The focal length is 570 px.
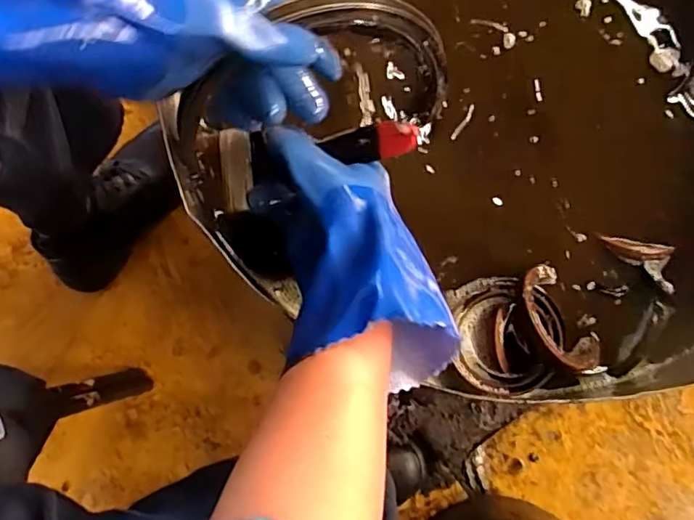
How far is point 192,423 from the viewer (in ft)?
2.390

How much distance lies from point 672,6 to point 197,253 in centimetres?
59.9

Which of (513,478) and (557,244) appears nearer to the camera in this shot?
(557,244)

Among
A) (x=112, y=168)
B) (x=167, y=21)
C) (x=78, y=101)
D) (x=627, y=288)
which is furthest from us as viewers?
(x=112, y=168)

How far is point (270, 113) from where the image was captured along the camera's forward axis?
0.370 m

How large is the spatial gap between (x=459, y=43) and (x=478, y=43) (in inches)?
0.66

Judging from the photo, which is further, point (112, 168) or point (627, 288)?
point (112, 168)

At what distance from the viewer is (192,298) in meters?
0.752

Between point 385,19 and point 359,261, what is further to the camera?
point 385,19

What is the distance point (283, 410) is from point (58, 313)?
1.887 ft

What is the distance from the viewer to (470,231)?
478mm

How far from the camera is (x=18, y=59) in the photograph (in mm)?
289

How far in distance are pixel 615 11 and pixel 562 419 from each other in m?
0.484

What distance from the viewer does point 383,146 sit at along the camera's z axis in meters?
0.385

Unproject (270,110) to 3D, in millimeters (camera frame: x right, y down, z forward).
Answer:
(-50, -97, 369)

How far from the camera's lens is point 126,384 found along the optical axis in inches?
26.55

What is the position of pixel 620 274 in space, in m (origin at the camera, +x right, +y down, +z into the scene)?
(0.226, 0.012, 0.470)

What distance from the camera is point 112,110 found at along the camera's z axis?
635 mm

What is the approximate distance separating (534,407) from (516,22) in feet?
1.549

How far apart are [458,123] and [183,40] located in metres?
0.261

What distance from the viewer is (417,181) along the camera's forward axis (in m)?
0.483

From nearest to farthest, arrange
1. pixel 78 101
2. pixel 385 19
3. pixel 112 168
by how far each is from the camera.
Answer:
pixel 385 19
pixel 78 101
pixel 112 168

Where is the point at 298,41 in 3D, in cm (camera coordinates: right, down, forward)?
(-2.9, -13.3, 34.4)
